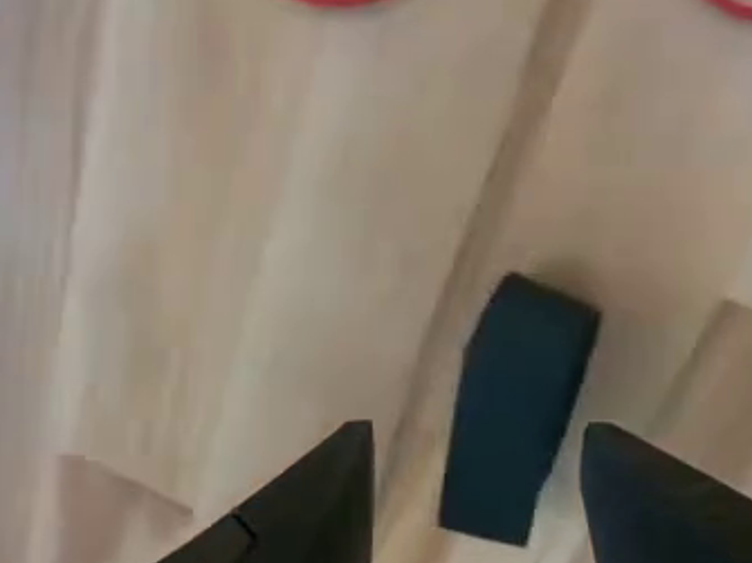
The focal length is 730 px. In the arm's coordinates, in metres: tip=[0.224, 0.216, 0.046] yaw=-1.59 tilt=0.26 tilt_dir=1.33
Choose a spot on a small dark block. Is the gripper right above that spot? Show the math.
Small dark block: pixel (519, 404)
Going straight down, the gripper lands at: (506, 390)
Error right in the image ≈ 0.002 m
Error up in the image ≈ -0.003 m
Image right, in the arm's axes = (cos(yaw), sin(yaw)) = (cos(-1.59), sin(-1.59)) = (-0.019, -1.000)
Image up, in the arm's axes = (-sin(yaw), cos(yaw)) = (1.000, -0.019)
Move = error right * image right + error up * image up = 0.002 * (-0.019, -1.000) + (-0.003) * (1.000, -0.019) = (-0.003, -0.002) m
Goal = tip + move = (0.224, 0.216) + (-0.003, -0.002) = (0.221, 0.214) m
Distance to move = sqrt((-0.003)^2 + (-0.002)^2) = 0.004 m
Lined up (within 0.02 m)? 0.004 < 0.02, so yes
